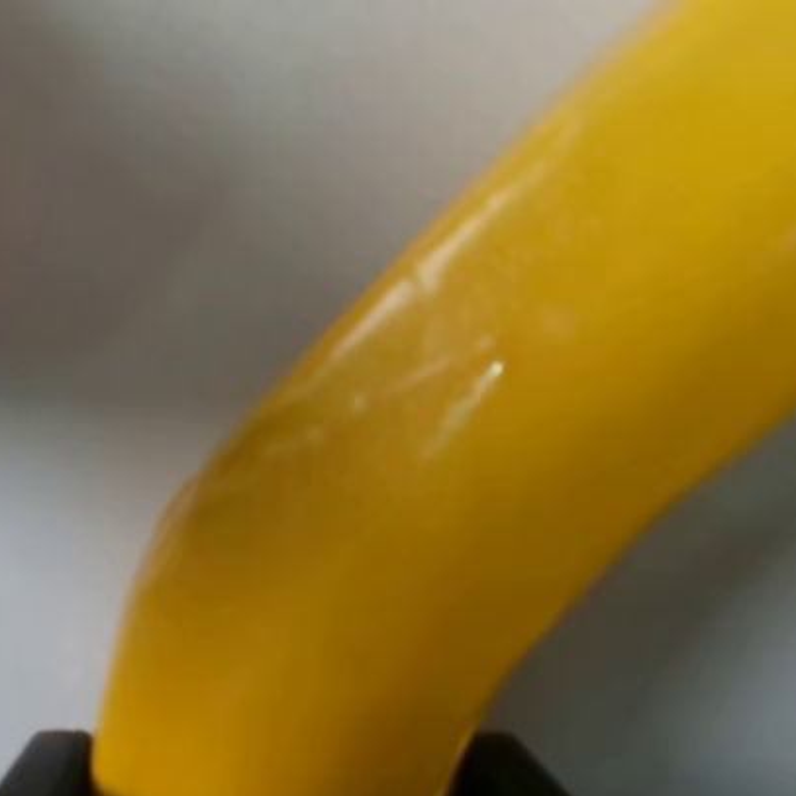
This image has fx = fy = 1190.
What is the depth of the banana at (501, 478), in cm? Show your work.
Physical size ≈ 2.9 cm
Edge pixels: (325, 334), (607, 565)
Apparent size = sqrt((607 - 325)^2 + (565 - 334)^2) = 365 px
Distance from the camera = focal length * physical size / apparent size = 1190 * 2.9 / 365 = 9.5 cm
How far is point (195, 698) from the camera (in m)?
0.102
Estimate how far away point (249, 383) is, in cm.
12.2
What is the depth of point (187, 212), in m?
0.117
